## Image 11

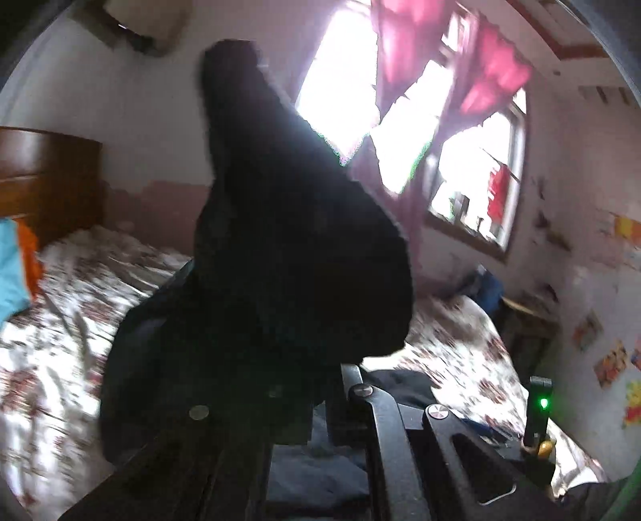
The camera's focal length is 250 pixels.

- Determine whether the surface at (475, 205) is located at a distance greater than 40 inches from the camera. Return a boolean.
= True
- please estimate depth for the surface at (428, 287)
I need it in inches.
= 54.1
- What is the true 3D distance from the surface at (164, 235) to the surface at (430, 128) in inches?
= 59.6
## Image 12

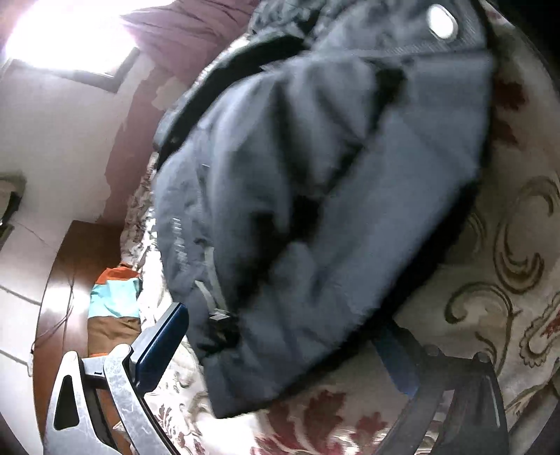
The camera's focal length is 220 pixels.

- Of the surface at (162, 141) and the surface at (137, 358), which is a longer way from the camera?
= surface at (162, 141)
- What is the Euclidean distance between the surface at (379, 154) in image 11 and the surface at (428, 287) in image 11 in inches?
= 31.9
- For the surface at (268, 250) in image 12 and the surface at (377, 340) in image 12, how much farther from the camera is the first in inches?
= 1.3
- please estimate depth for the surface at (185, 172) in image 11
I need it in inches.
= 38.6
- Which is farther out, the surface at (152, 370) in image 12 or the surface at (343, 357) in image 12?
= surface at (343, 357) in image 12
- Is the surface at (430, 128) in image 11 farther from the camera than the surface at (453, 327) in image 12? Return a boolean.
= True
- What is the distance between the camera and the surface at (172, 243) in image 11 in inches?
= 40.9
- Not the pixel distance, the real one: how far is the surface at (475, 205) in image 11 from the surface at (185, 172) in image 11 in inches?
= 68.6
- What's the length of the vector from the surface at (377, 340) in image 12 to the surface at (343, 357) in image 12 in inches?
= 1.1
